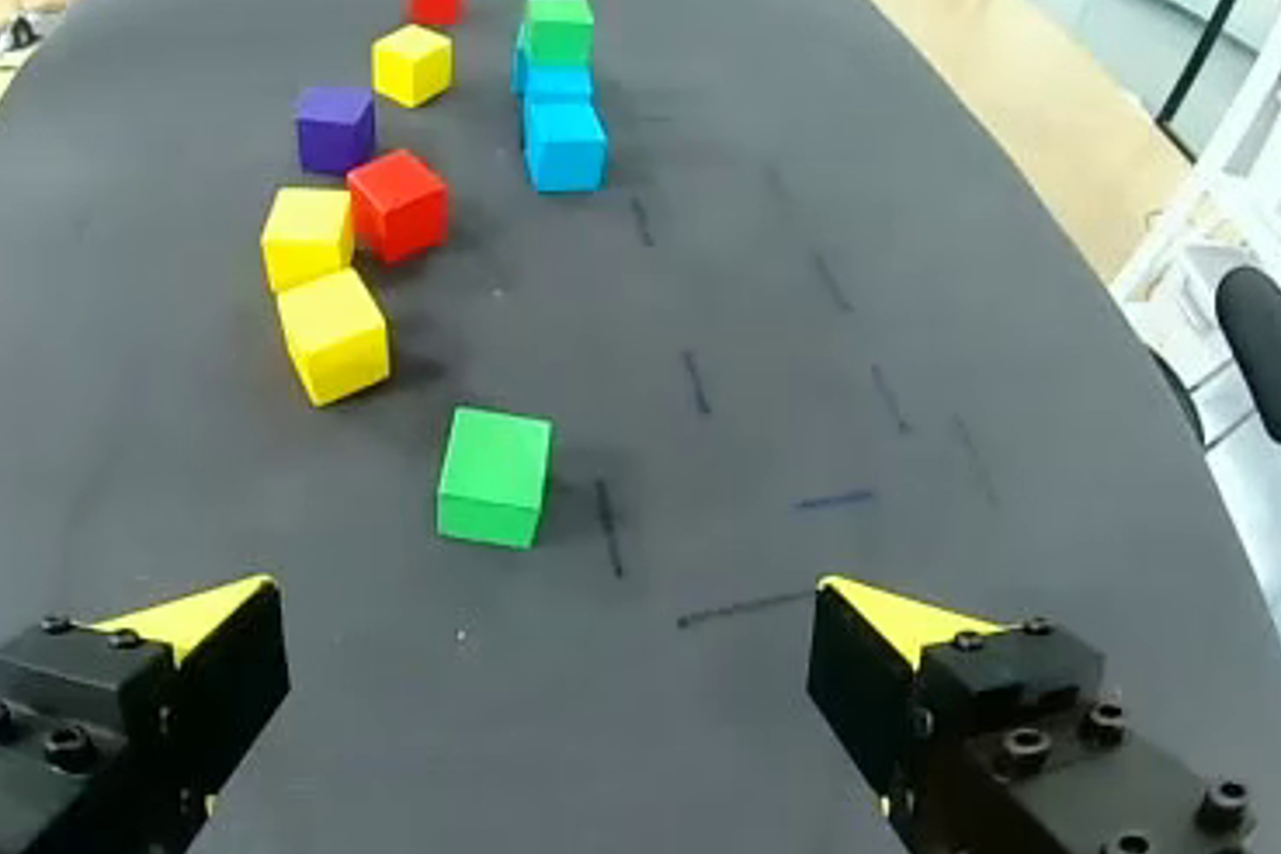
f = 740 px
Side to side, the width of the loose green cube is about 3 centimetres.
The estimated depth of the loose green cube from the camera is 21 centimetres.
